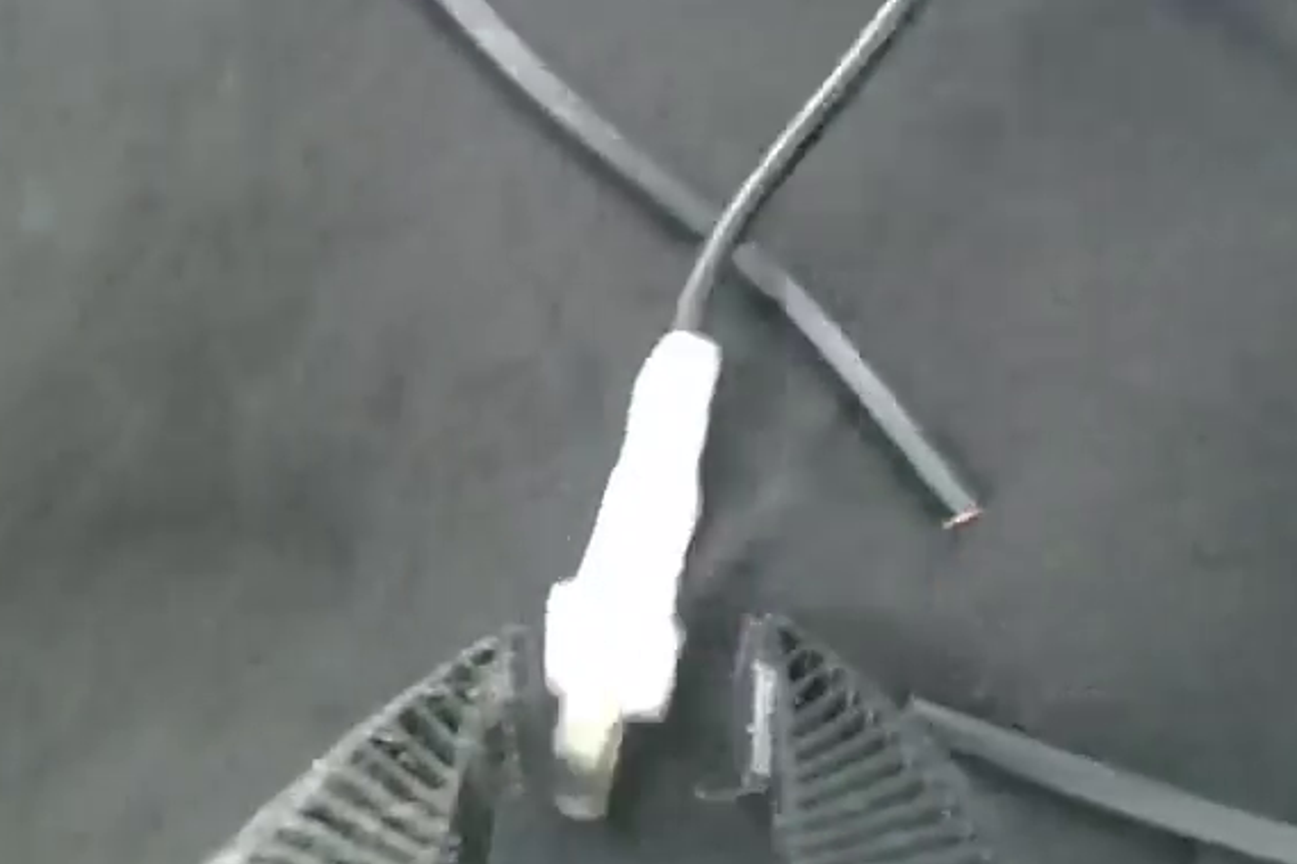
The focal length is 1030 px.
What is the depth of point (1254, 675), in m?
0.133
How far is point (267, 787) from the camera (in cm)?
13.9
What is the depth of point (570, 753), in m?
0.122
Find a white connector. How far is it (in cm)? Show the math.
Location: (612, 630)
Opposite edges: (588, 816), (652, 348)
Span in pixels = √((652 - 588)² + (816 - 348)²) = 472 px
Real span ≈ 6.2 cm
Depth = focal length × real span / span in pixels = 1030 × 6.2 / 472 = 13.5 cm
